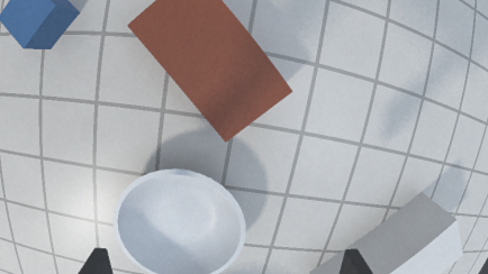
[request] Is the robot's tool lined up with the block at (210, 55), allowing 0.04m of error?
a. Yes
b. No
[reply] b
[request] fingertips—the cube at (37, 14) distance?
a. 0.156m
b. 0.096m
[reply] a
[request] Along the direction of approach, how far does the block at (210, 55) lie ahead of the tips?
a. 0.045m
b. 0.124m
c. 0.075m
[reply] a
